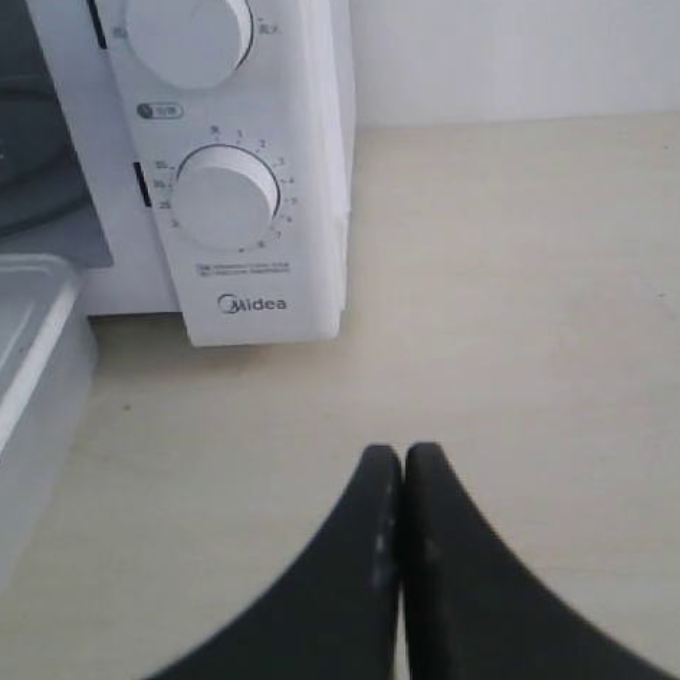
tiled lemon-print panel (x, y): not visible
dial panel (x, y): (x=230, y=191)
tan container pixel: not visible
